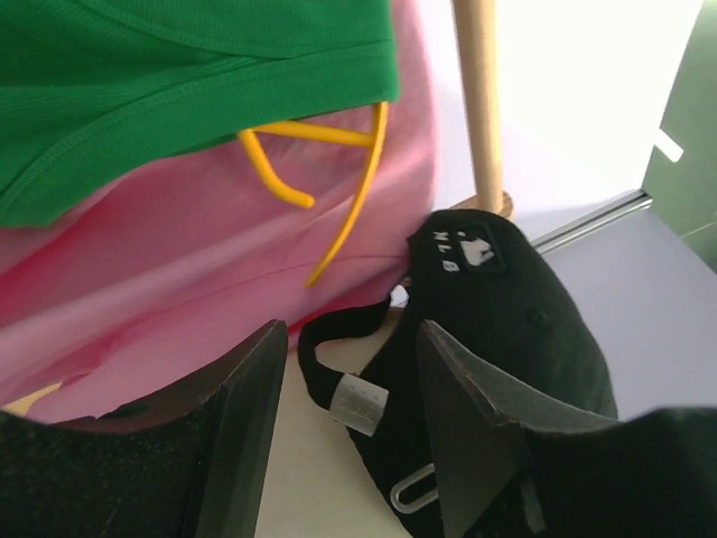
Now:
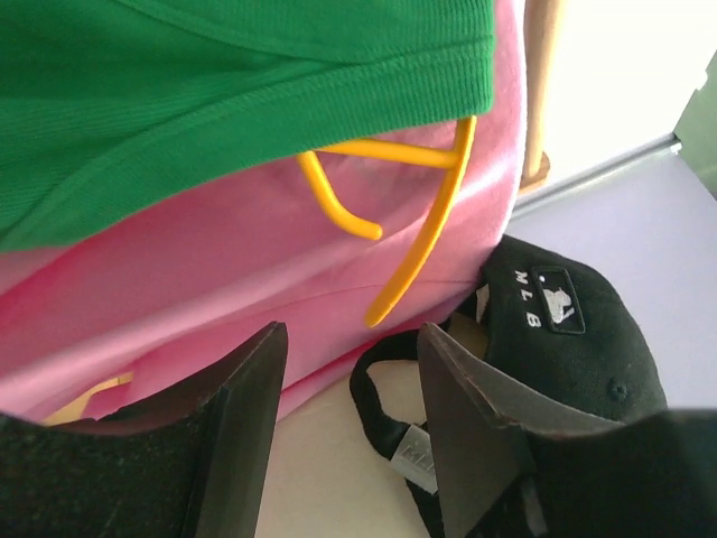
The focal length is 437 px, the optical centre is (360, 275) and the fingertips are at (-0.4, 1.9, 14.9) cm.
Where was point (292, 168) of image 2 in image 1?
[238, 150]
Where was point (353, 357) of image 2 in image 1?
[299, 325]
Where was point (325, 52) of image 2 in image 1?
[257, 49]
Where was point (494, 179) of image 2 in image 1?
[415, 165]
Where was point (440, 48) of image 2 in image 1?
[350, 47]
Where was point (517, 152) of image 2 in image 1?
[433, 143]
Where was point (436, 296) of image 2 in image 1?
[371, 270]
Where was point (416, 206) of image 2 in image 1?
[348, 186]
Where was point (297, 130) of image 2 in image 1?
[236, 112]
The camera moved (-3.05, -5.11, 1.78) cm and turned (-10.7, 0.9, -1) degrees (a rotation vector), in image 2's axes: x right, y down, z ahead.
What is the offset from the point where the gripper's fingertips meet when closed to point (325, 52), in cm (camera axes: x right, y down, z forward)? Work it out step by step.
Same point in image 1: (257, 49)
Lens distortion: small
Without the rotation = (257, 49) rotated by (10.7, -0.9, 1) degrees = (241, -70)
Disparity in y = -70 - 52 = -122 px
Pixels from centre = -70 - 275 = -345 px
Depth = (focal length * move down - pixels from centre * move ahead) / disparity = (437 * (-5.11) - (-345) * 1.78) / (-122) = (-2233.07 - (-614.1)) / (-122) = -1618.97 / (-122) = 13.3 cm
Right of the camera = (x - centre x) * depth / focal length = (325 - 360) * 13.3 / 437 = -1.1 cm
Down from the camera = (y - centre y) * depth / focal length = (52 - 275) * 13.3 / 437 = -6.8 cm
From the fingertips = (right, down, depth) - fingertips = (-1.1, -6.8, 13.3) - (-0.4, 1.9, 14.9) = (-0.7, -8.7, -1.6) cm
Between the fingers? no
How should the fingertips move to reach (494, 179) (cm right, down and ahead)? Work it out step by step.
Same point in image 1: (415, 165)
Lens distortion: small
Without the rotation = (415, 165) rotated by (10.7, -0.9, 1) degrees = (414, 74)
Disparity in y = 74 - 179 = -105 px
Pixels from centre = 74 - 275 = -201 px
Depth = (focal length * move down - pixels from centre * move ahead) / disparity = (437 * (-5.11) - (-201) * 1.78) / (-105) = (-2233.07 - (-357.78)) / (-105) = -1875.29 / (-105) = 17.9 cm
Right of the camera = (x - centre x) * depth / focal length = (494 - 360) * 17.9 / 437 = 5.5 cm
Down from the camera = (y - centre y) * depth / focal length = (179 - 275) * 17.9 / 437 = -3.9 cm
From the fingertips = (right, down, depth) - fingertips = (5.5, -3.9, 17.9) - (-0.4, 1.9, 14.9) = (5.9, -5.8, 3.0) cm
Between the fingers? no
